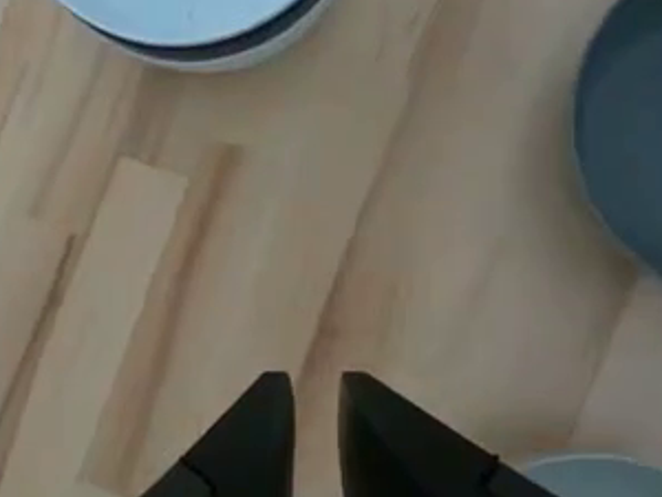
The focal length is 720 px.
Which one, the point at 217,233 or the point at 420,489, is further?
the point at 217,233

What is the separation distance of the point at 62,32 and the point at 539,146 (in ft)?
0.870

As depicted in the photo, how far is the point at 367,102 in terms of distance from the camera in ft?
1.261

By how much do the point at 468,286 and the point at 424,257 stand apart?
0.027m

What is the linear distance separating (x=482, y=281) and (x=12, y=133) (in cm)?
27.0

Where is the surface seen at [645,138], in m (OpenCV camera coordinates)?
(0.155, -0.054, 0.375)

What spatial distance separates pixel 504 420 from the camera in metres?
0.372

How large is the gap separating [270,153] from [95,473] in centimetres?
19.9

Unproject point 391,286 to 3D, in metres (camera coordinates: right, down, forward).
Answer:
(0.031, 0.020, 0.378)

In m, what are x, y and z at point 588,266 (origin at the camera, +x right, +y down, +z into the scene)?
(0.129, 0.010, 0.376)

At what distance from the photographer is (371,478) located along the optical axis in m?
0.084

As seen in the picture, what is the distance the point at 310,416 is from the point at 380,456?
0.304m

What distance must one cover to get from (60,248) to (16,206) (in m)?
0.036

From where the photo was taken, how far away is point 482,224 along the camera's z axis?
0.379 metres

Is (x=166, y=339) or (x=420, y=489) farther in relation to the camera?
(x=166, y=339)

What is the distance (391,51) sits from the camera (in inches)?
15.17

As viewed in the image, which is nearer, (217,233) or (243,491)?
(243,491)

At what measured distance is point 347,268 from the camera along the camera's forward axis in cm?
37.9

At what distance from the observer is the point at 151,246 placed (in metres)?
0.384

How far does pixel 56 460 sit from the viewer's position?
37.8 cm

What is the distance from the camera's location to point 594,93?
1.217 ft
